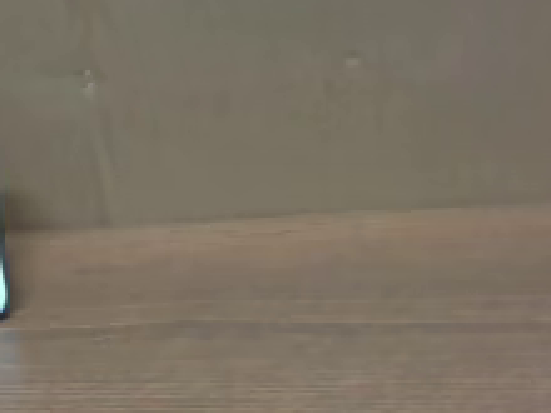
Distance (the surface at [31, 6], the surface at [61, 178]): 5.4 in
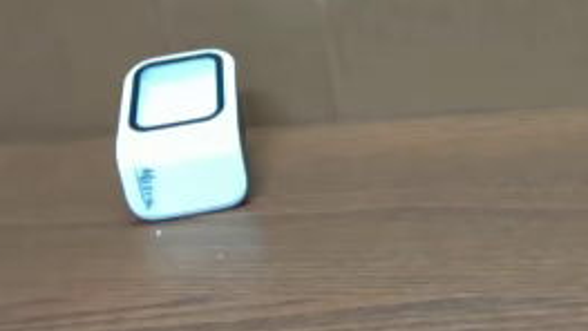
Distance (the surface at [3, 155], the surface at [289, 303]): 16.2 in
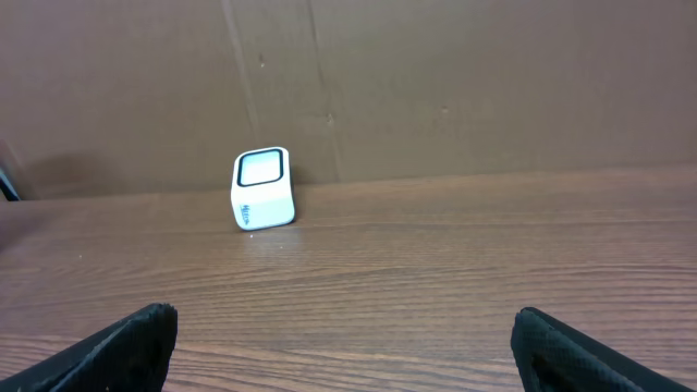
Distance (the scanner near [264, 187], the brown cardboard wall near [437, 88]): 12.4 in
